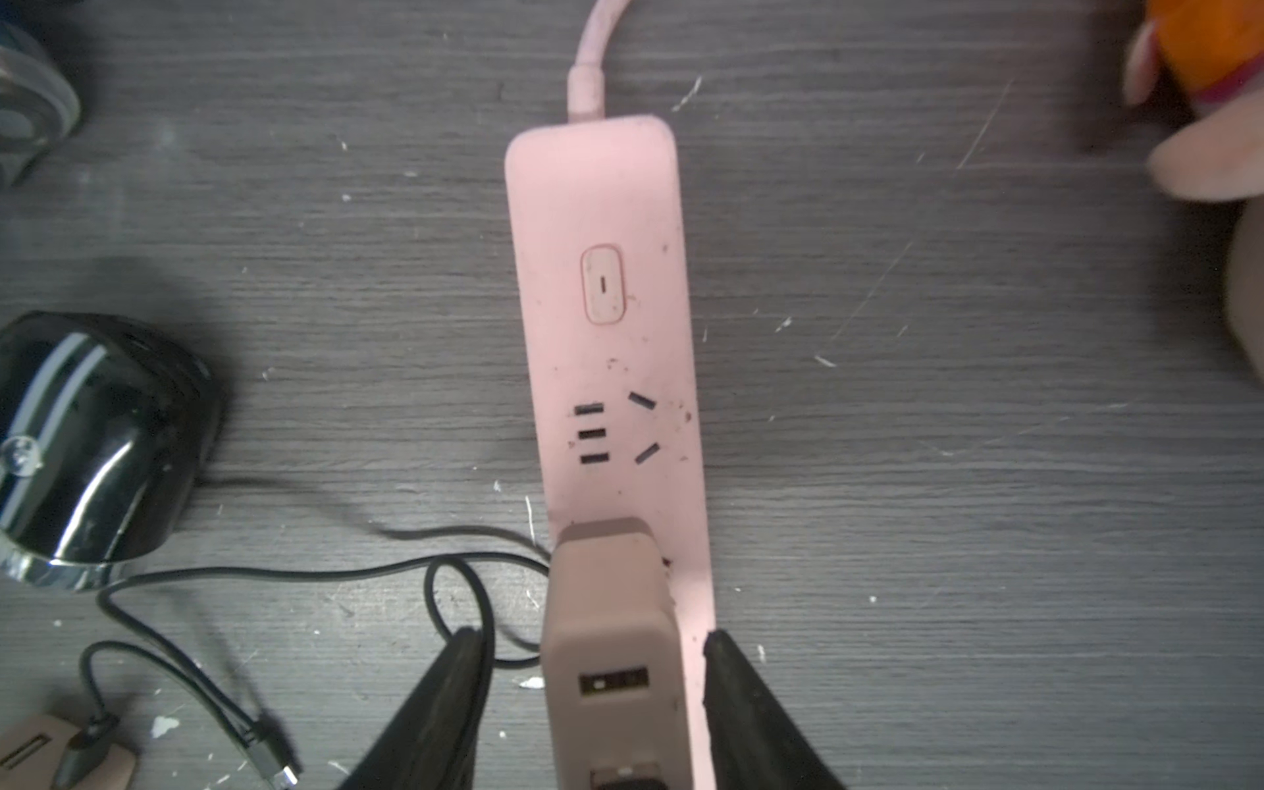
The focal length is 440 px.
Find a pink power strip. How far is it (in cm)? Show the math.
Position in the image: (590, 176)
Edges: (542, 466), (701, 450)
Size in the image = sqrt((701 - 542)^2 + (466 - 450)^2) = 160 px
Real size: about 4.2 cm
Distance from the camera = focal length * real size / size in the image = 440 * 4.2 / 160 = 11.6 cm
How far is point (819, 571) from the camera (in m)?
0.154
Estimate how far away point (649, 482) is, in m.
0.117
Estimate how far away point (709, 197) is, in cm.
13.9
